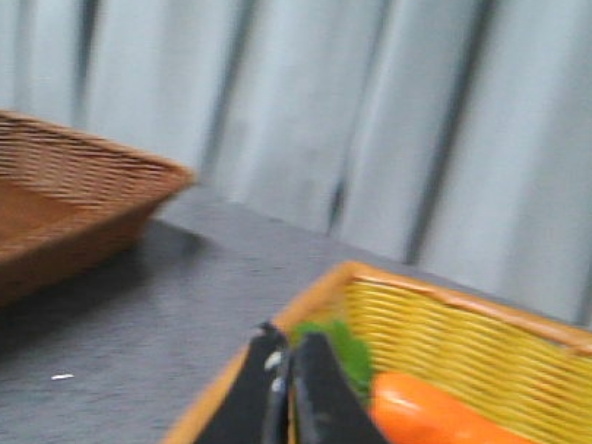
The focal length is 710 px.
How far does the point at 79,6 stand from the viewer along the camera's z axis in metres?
0.778

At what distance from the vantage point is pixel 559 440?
442mm

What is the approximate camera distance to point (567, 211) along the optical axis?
0.621 m

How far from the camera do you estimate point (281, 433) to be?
8.6 cm

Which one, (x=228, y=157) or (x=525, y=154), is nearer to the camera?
(x=525, y=154)

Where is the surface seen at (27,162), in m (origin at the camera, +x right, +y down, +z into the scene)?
(-0.247, -0.054, 0.656)

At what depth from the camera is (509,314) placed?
46.3 centimetres

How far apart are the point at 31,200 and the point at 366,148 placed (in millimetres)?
304

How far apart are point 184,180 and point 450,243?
0.265 meters

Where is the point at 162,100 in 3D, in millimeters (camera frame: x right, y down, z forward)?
(-143, -131, 761)

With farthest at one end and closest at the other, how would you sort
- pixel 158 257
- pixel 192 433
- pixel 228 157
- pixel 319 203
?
pixel 228 157
pixel 319 203
pixel 158 257
pixel 192 433

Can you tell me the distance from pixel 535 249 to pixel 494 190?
62 mm

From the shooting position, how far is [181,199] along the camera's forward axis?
28.83 inches

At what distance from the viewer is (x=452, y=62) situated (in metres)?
0.633

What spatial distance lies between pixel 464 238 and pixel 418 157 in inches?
3.51

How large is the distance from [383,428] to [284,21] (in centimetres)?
40.5

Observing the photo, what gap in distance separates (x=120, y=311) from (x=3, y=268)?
10.6 centimetres

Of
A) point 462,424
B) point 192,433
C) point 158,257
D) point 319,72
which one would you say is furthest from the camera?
point 319,72

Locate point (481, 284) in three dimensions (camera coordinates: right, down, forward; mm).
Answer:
(173, 58, 672)

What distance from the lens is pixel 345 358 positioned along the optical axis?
412mm

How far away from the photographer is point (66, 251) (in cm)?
48.3

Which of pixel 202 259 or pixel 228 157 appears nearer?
pixel 202 259

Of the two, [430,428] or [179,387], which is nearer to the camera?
[430,428]
